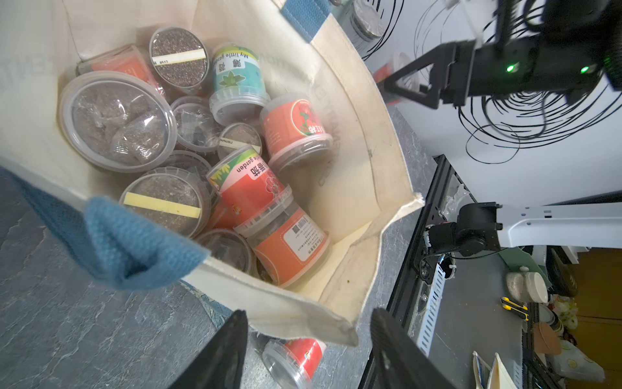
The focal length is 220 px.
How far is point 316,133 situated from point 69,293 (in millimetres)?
290

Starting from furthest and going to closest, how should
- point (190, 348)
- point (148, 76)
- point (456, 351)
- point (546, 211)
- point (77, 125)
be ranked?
1. point (456, 351)
2. point (546, 211)
3. point (190, 348)
4. point (148, 76)
5. point (77, 125)

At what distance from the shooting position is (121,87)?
0.184 meters

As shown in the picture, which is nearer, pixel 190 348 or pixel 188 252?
pixel 188 252

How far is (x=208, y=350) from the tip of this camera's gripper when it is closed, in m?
0.041

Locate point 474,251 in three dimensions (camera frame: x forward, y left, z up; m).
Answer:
(0.442, -0.336, -0.104)

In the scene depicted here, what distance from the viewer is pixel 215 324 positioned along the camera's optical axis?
270 millimetres

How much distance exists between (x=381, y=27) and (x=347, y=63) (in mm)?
217

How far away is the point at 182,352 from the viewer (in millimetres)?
248

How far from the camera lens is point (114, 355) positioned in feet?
0.722

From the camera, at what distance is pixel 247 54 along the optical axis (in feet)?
0.784

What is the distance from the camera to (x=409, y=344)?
0.232ft

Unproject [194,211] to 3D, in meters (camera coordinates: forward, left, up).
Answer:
(0.178, 0.093, -0.011)

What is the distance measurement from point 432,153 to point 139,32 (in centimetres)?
76.7

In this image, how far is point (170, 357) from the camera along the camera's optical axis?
0.241m

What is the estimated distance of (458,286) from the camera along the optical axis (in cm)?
55.1

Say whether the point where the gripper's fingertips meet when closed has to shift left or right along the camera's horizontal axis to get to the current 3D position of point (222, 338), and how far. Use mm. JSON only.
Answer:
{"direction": "left", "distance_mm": 30}

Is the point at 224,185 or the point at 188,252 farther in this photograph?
the point at 224,185

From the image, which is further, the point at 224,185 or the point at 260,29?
the point at 260,29

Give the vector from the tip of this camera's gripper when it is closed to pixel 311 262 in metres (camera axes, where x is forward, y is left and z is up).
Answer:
(0.112, -0.002, -0.008)

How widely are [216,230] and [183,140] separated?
0.326 feet

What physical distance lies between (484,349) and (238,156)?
71.4 centimetres

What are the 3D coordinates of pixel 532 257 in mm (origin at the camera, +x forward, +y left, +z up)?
(672, -692, -175)

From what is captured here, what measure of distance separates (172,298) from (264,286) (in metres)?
0.232

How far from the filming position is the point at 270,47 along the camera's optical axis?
9.65 inches

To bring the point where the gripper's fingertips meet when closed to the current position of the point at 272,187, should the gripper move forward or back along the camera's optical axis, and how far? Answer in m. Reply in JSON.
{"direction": "forward", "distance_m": 0.116}

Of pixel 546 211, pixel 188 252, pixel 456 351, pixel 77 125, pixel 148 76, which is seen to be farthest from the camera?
pixel 456 351
